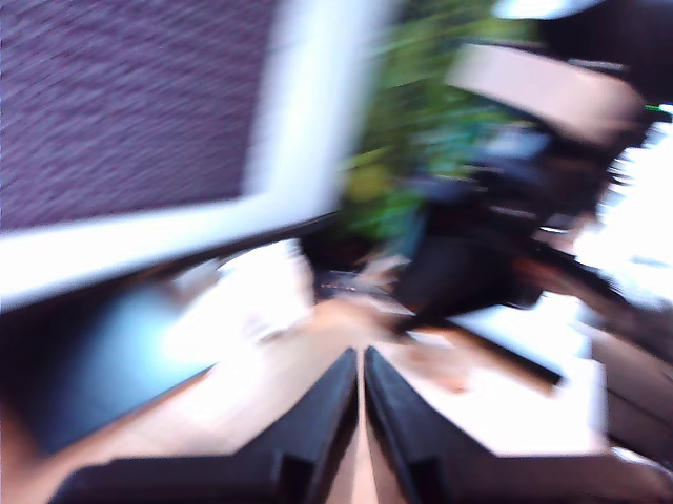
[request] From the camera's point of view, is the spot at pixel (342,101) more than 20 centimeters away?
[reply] Yep.
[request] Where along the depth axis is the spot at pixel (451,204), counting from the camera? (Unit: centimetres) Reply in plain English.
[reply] The spot at pixel (451,204) sits about 27.1 centimeters away.
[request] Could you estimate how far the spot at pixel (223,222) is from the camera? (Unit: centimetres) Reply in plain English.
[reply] Somewhere near 43.6 centimeters.
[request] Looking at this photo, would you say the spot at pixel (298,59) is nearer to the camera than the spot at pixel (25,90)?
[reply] Nope.
